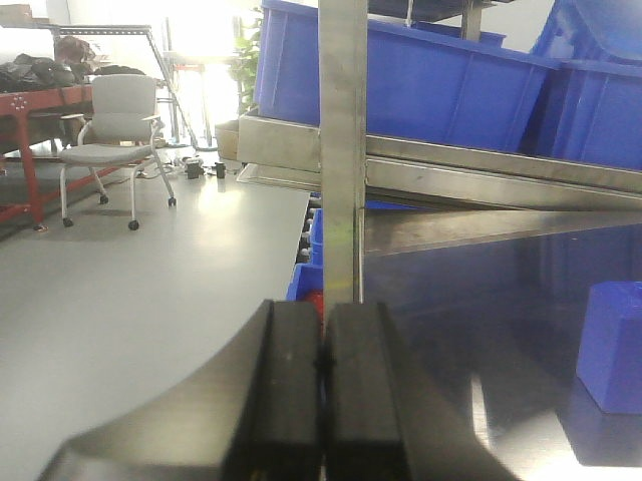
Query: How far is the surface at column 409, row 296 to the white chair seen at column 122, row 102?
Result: 280.9 cm
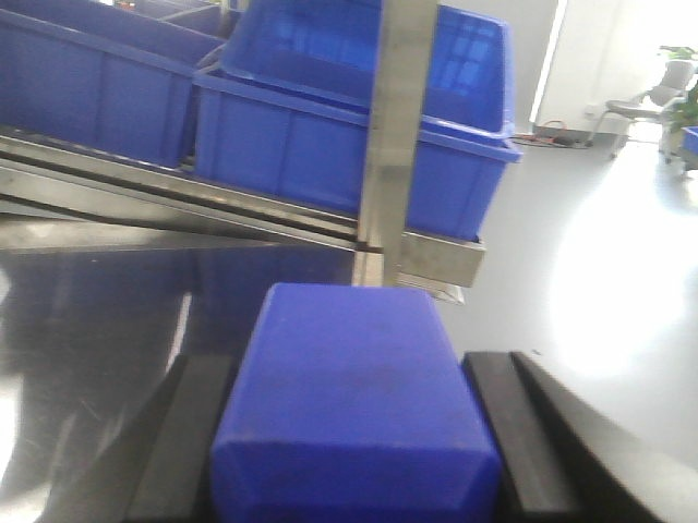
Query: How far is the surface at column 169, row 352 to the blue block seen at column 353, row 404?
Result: 46.2 cm
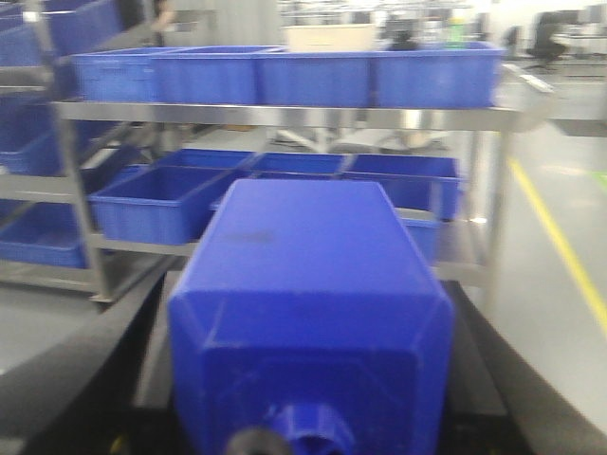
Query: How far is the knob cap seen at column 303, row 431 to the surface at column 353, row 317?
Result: 1.9 cm
